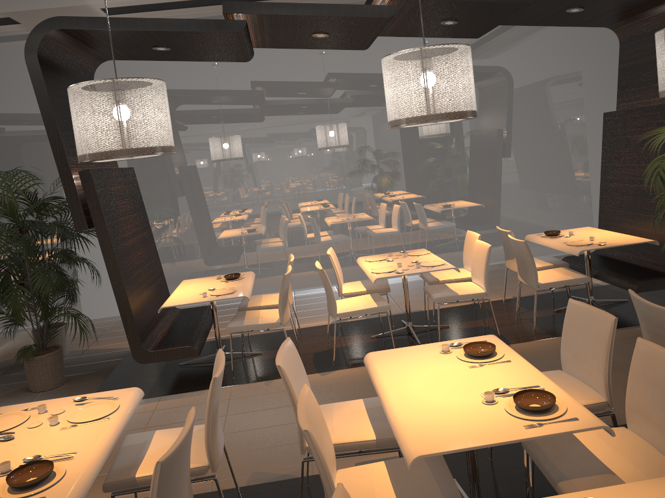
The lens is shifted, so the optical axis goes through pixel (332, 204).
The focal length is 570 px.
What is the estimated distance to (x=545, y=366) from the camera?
4546 mm

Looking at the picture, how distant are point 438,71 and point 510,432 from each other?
7.70 feet

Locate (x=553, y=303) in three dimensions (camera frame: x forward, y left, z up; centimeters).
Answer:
(617, -238, -107)

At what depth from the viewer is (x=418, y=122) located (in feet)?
12.5

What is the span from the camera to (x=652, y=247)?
561cm

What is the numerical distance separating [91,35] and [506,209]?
575 cm

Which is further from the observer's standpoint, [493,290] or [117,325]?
[117,325]

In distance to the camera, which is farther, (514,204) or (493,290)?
(514,204)

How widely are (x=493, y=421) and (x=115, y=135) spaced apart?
2720 mm

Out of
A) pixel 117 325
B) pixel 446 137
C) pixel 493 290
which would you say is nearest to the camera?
pixel 493 290

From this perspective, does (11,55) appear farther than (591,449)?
Yes

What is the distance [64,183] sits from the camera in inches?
183

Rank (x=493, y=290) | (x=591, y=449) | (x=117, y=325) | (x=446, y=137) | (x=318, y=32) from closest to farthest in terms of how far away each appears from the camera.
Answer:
(x=591, y=449) → (x=318, y=32) → (x=493, y=290) → (x=117, y=325) → (x=446, y=137)

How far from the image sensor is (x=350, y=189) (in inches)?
310

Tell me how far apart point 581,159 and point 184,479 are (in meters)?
7.40

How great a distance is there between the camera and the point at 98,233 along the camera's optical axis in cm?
470

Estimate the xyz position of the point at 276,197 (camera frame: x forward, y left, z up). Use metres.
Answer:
(7.79, 0.76, 0.09)

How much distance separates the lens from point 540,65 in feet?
26.2

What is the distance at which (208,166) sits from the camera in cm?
768

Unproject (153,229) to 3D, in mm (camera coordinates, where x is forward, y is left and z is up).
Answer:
(7676, 2392, -339)

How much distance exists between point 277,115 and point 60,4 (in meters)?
2.87

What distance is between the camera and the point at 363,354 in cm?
528

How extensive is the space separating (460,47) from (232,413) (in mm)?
3127
